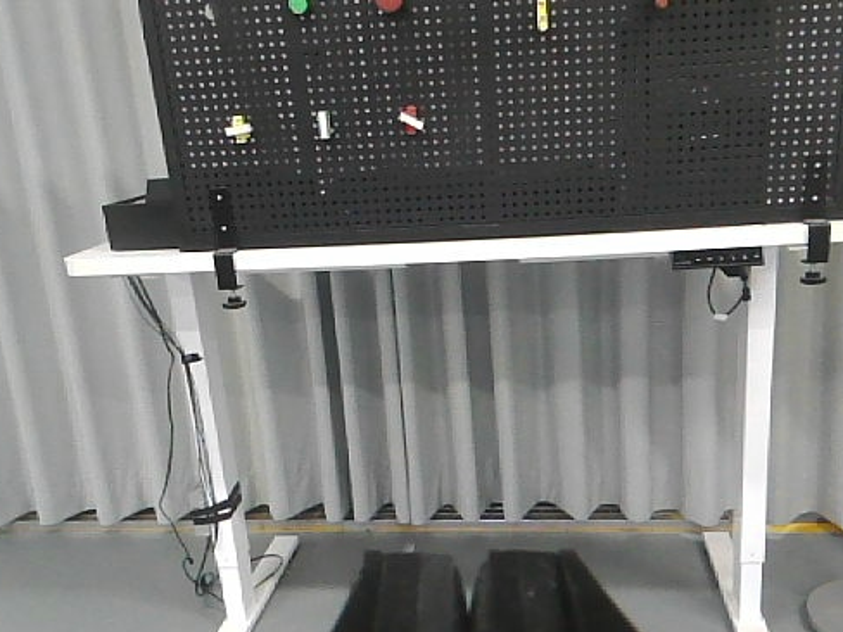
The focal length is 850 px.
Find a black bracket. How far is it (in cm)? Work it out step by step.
Position in the image: (220, 197)
Endpoints: (218, 188), (233, 308)
Size in pixels = √((233 − 218)² + (308 − 188)²) = 121 px
Real size ≈ 18.0 cm
Distance from the camera = focal length × real size ÷ size in pixels = 850 × 18.0 ÷ 121 = 126.4 cm
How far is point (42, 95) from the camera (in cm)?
195.1
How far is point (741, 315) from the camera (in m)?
1.507
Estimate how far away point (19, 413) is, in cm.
218.8
